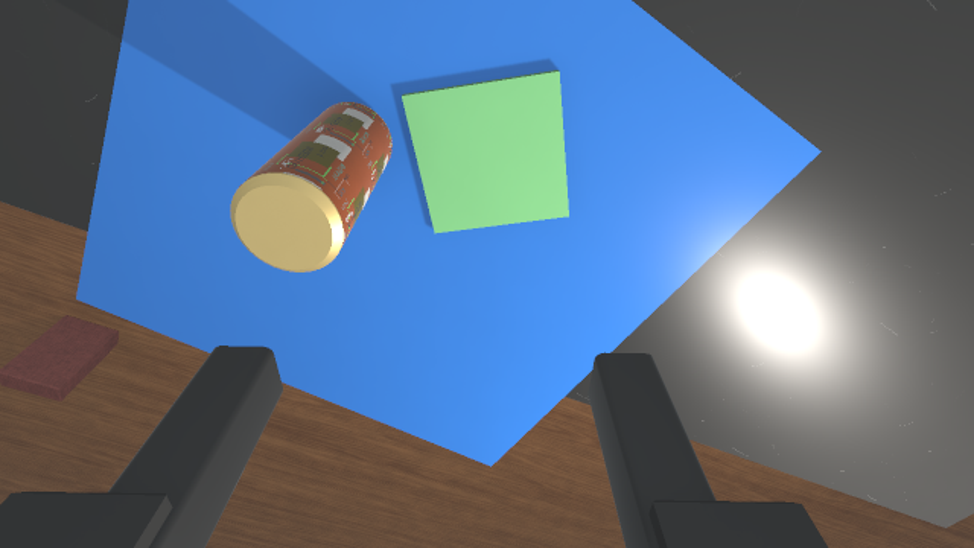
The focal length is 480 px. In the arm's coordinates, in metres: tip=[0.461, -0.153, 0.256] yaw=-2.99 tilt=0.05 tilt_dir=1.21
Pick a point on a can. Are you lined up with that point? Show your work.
Can: at (312, 189)
Spot straight below the gripper: (476, 105)
Error right in the picture ≈ -0.070 m
Error up in the picture ≈ -0.008 m
Picture right, in the arm's axes = (cos(yaw), sin(yaw)) = (cos(-2.99), sin(-2.99)) = (-0.989, -0.151)
Picture up, in the arm's axes = (-sin(yaw), cos(yaw)) = (0.151, -0.989)
Move = error right × picture right + error up × picture up = -0.070 × (-0.989, -0.151) + (-0.008) × (0.151, -0.989) = (0.068, 0.018) m
New position = tip + move = (0.461, -0.153) + (0.068, 0.018) = (0.529, -0.135) m
Length of the move = √(0.068² + 0.018²) = 0.070 m
Lined up (within 0.02 m)? 0.070 ≥ 0.02, so no
